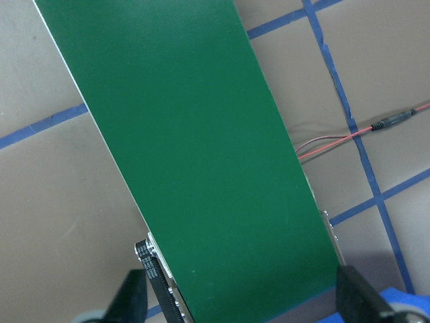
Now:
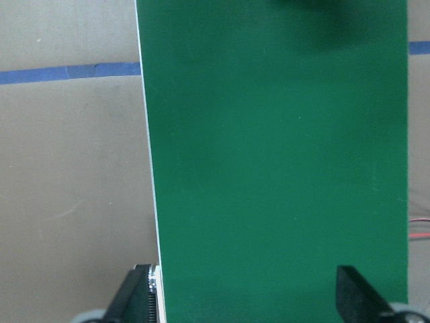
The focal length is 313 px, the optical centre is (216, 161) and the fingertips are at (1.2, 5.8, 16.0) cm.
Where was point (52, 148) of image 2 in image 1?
[42, 187]
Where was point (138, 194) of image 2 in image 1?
[118, 197]
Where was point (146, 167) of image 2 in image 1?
[117, 176]
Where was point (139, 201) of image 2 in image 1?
[121, 201]
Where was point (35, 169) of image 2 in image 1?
[35, 207]
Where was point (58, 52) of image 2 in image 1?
[20, 117]
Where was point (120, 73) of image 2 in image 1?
[72, 115]
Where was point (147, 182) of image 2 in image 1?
[122, 186]
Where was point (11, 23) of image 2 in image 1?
out of view
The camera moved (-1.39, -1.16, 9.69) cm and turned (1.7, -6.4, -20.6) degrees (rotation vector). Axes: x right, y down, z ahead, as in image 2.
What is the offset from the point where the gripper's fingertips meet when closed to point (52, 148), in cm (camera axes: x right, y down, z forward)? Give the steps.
Match in image 1: (42, 187)
Lens distortion: small
With the camera's turn undone = (42, 187) rotated by (-1.7, 6.4, 20.6) degrees = (85, 141)
Parallax in x = 85 - 52 = 33 px
Pixels from centre = 85 - 216 = -131 px
Depth = (focal length · move right - pixels from centre · move ahead) / parallax = (313 · (-1.39) - (-131) · 9.69) / 33 = (-435.07 - (-1269.39)) / 33 = 834.32 / 33 = 25.3 cm
Right of the camera = (x - centre x) · depth / focal length = (52 - 216) · 25.3 / 313 = -13.3 cm
Down from the camera = (y - centre y) · depth / focal length = (148 - 161) · 25.3 / 313 = -1.1 cm
From the fingertips = (right, down, depth) - fingertips = (-13.3, -1.1, 25.3) - (1.2, 5.8, 16.0) = (-14.5, -6.9, 9.3) cm
Between the fingers? no
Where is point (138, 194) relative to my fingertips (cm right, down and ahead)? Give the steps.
Match in image 1: (118, 197)
Lens distortion: small
With the camera's turn undone = (118, 197) rotated by (-1.7, 6.4, 20.6) degrees = (147, 175)
Parallax in y = 175 - 194 = -19 px
Pixels from centre = 175 - 161 = 14 px
Depth = (focal length · move down - pixels from centre · move ahead) / parallax = (313 · (-1.16) - 14 · 9.69) / (-19) = (-363.08 - 135.66) / (-19) = -498.74 / (-19) = 26.2 cm
Right of the camera = (x - centre x) · depth / focal length = (138 - 216) · 26.2 / 313 = -6.5 cm
Down from the camera = (y - centre y) · depth / focal length = (194 - 161) · 26.2 / 313 = 2.8 cm
From the fingertips = (right, down, depth) - fingertips = (-6.5, 2.8, 26.2) - (1.2, 5.8, 16.0) = (-7.7, -3.0, 10.2) cm
Between the fingers? no
